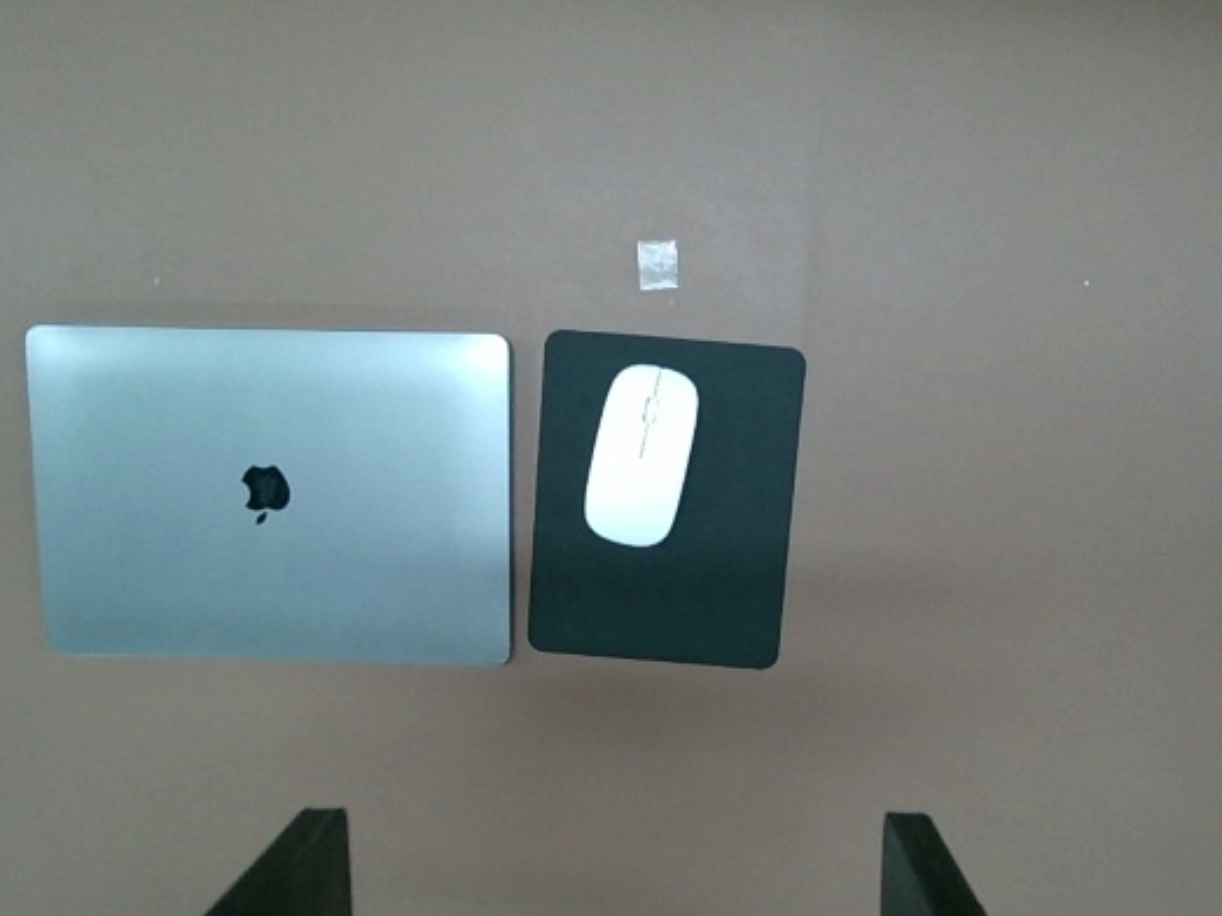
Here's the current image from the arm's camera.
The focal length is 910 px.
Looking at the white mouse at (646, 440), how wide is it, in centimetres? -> 5.9 cm
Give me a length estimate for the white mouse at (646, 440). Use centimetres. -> 11.4 cm
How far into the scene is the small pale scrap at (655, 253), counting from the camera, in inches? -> 21.9 in
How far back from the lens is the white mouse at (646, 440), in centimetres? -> 57.1 cm
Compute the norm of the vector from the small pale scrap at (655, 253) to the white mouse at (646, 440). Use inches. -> 4.5 in
